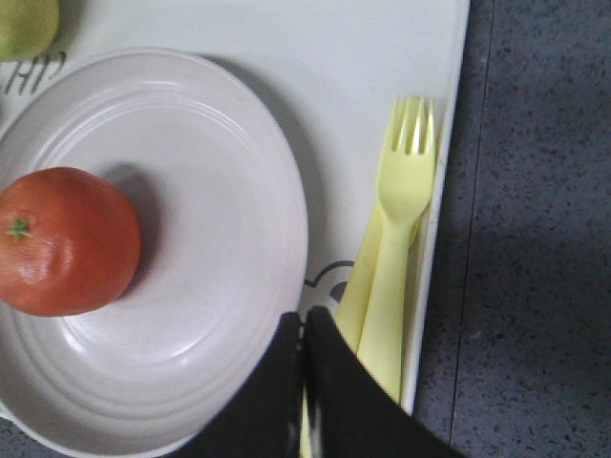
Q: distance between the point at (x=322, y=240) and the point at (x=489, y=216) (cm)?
7.7 cm
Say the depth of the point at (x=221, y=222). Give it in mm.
245 mm
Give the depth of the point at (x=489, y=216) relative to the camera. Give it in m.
0.211 m
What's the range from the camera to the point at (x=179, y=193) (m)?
0.256 m
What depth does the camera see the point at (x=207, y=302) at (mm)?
240 mm
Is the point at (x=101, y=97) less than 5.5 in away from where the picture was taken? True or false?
false
